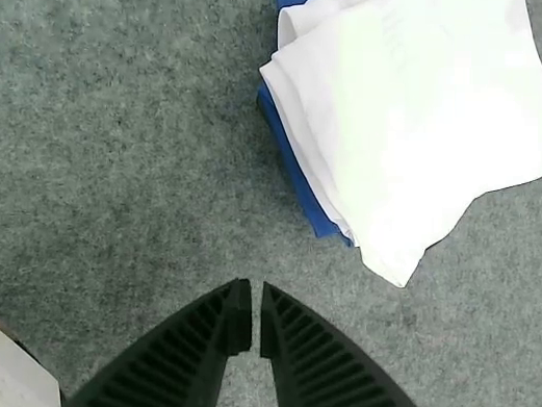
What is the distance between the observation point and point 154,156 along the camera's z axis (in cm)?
25.3

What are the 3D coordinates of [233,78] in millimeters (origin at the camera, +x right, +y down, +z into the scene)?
(-21, -71, 269)

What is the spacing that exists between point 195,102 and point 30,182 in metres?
0.092

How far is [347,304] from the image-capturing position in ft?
1.026

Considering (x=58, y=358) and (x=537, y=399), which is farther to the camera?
(x=537, y=399)

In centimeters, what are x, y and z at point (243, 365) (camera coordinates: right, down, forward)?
(-1.6, 9.7, 27.8)

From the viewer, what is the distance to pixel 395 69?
9.59 inches

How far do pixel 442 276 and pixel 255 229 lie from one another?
0.522 feet

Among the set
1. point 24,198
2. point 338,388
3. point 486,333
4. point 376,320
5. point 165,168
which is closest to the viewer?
point 338,388

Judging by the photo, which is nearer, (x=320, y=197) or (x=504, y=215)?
(x=320, y=197)

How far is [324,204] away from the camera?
10.06 inches

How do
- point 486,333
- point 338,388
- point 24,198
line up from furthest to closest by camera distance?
point 486,333 → point 24,198 → point 338,388

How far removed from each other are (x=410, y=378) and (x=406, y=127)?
194mm

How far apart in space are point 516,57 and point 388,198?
4.75 inches

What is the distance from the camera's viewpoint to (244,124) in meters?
0.274

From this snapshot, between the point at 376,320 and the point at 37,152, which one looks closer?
the point at 37,152

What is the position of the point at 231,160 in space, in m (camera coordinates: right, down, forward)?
(-0.023, -0.025, 0.272)

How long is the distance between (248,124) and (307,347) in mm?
190

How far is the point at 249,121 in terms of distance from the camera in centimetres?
27.5

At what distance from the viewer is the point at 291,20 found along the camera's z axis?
0.228 metres

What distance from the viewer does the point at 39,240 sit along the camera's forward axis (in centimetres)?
23.1

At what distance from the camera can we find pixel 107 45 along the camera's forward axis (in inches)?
9.47

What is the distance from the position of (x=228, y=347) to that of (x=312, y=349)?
0.085 ft
